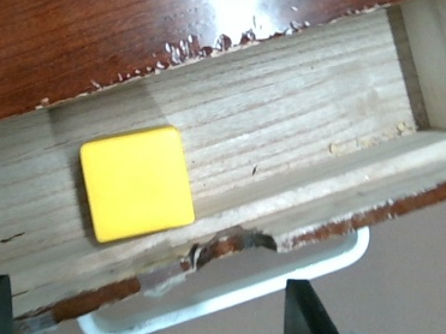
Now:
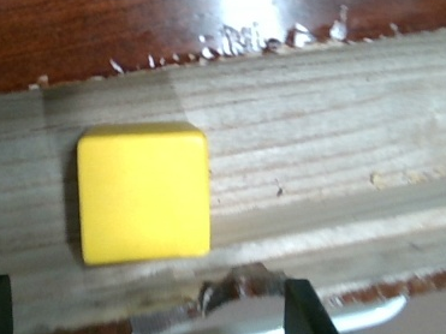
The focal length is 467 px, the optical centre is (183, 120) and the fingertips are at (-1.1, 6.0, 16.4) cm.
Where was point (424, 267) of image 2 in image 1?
[364, 206]
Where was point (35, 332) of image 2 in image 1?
[66, 295]
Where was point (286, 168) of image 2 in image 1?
[256, 150]
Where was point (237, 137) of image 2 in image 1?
[211, 130]
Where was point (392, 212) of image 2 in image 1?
[343, 170]
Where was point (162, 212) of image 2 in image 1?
[153, 193]
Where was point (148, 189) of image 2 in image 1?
[138, 177]
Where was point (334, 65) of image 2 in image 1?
[282, 60]
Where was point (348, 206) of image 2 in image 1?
[309, 172]
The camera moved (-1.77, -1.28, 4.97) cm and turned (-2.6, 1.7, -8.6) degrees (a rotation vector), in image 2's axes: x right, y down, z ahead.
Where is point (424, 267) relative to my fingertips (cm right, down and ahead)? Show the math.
In image 1: (364, 206)
Lens distortion: small
With the camera's turn undone = (364, 206) rotated by (2.6, -1.7, 8.6) degrees = (334, 208)
Disparity in x = 334 - 424 = -90 px
Pixels from centre = 334 - 183 = 151 px
Depth = (focal length * move right - pixels from centre * move ahead) / disparity = (467 * (-1.77) - 151 * 4.97) / (-90) = (-826.59 - 750.47) / (-90) = -1577.06 / (-90) = 17.5 cm
Right of the camera = (x - centre x) * depth / focal length = (424 - 183) * 17.5 / 467 = 9.0 cm
Down from the camera = (y - centre y) * depth / focal length = (267 - 120) * 17.5 / 467 = 5.5 cm
From the fingertips = (right, down, depth) - fingertips = (9.0, 5.5, 17.5) - (-1.1, 6.0, 16.4) = (10.1, -0.5, 1.1) cm
If I closed now, would that point be between the fingertips? no
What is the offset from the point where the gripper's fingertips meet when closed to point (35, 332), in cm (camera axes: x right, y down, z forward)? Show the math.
In image 1: (66, 295)
Lens distortion: small
With the camera's turn undone = (66, 295) rotated by (2.6, -1.7, 8.6) degrees = (30, 252)
Disparity in y = 252 - 332 = -80 px
Pixels from centre = 252 - 120 = 132 px
Depth = (focal length * move down - pixels from centre * move ahead) / disparity = (467 * (-1.28) - 132 * 4.97) / (-80) = (-597.76 - 656.04) / (-80) = -1253.8 / (-80) = 15.7 cm
Right of the camera = (x - centre x) * depth / focal length = (35 - 183) * 15.7 / 467 = -5.0 cm
Down from the camera = (y - centre y) * depth / focal length = (332 - 120) * 15.7 / 467 = 7.1 cm
From the fingertips = (right, down, depth) - fingertips = (-5.0, 7.1, 15.7) - (-1.1, 6.0, 16.4) = (-3.9, 1.1, -0.7) cm
If I closed now, would that point be between the fingertips? maybe
